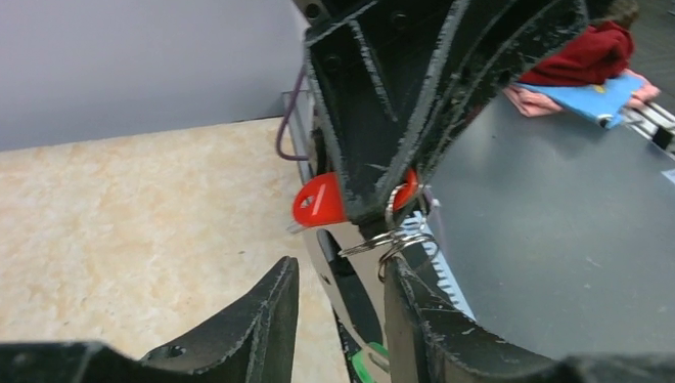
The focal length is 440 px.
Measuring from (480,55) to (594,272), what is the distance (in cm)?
38.8

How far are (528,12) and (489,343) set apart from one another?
5.14 inches

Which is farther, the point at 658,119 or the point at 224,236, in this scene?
the point at 658,119

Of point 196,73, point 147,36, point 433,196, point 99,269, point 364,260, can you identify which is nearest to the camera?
point 364,260

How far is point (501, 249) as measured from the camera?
1.583 ft

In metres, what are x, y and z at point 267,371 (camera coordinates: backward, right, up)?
(-0.090, -0.014, -0.037)

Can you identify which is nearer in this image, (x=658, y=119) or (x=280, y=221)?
(x=280, y=221)

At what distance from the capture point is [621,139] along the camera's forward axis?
2.087 ft

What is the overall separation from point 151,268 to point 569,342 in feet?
1.399

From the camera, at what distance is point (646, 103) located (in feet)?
2.318

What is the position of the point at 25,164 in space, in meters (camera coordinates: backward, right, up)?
(-0.631, -0.446, 0.038)

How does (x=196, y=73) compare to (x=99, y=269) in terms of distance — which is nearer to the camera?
(x=99, y=269)

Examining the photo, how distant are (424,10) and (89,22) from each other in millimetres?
612

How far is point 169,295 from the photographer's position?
0.450 metres

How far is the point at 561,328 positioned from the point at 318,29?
0.369 metres

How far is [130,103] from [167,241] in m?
0.303

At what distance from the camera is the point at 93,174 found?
0.609 m

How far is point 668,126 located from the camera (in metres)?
0.613

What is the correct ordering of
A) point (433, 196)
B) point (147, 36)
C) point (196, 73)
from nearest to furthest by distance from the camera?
point (433, 196), point (147, 36), point (196, 73)

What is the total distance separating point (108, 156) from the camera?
64.3cm

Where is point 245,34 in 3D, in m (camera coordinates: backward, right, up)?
(-0.677, -0.138, 0.236)

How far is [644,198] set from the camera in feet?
1.769

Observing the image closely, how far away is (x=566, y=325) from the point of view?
16.03 inches
